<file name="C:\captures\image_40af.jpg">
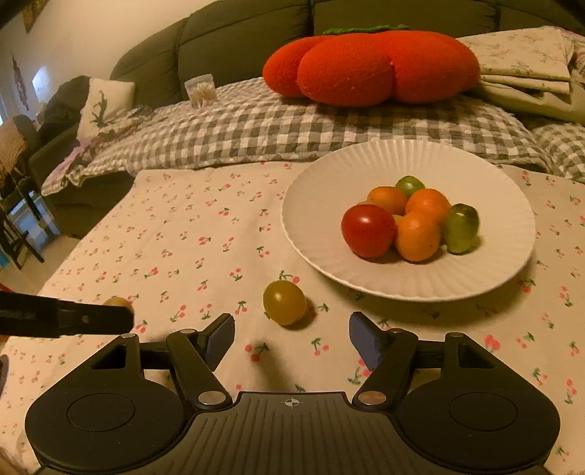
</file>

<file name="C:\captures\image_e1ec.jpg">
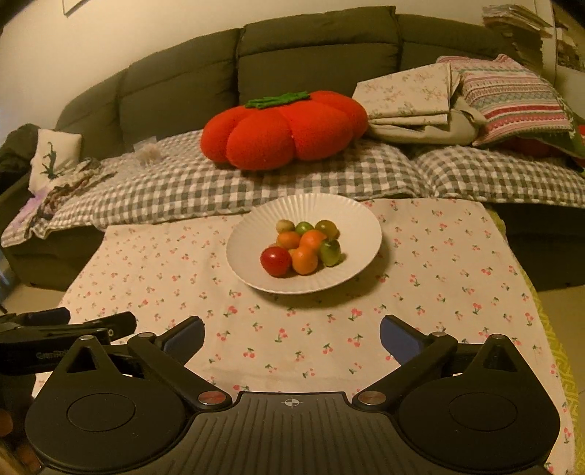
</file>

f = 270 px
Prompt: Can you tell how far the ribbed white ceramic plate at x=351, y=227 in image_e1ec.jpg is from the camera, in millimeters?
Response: 390

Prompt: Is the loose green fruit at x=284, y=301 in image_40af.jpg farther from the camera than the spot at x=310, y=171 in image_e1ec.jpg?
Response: No.

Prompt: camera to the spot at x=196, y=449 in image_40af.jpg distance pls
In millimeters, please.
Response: 39

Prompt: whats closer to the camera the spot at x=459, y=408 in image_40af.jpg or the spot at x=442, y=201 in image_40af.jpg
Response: spot at x=459, y=408 in image_40af.jpg

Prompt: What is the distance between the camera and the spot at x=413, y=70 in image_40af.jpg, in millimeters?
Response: 254

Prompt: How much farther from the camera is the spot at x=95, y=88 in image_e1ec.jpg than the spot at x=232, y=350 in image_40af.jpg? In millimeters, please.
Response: 739

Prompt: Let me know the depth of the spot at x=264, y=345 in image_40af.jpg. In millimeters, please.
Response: 178

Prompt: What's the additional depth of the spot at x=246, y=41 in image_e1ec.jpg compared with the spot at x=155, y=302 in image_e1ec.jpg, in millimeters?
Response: 433

